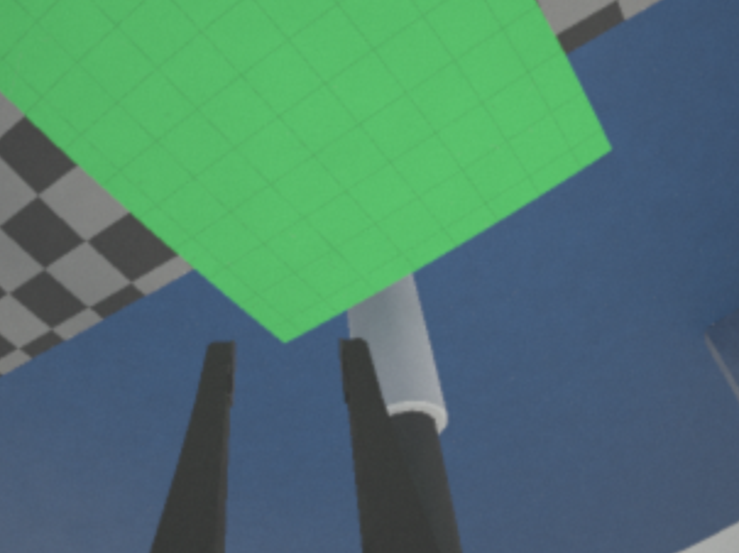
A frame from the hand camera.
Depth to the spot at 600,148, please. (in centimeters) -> 44.8
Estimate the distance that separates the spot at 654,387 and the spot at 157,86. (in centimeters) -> 208.6
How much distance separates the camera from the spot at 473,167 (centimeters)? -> 44.6
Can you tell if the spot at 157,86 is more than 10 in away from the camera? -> yep
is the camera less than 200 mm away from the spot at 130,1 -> nope
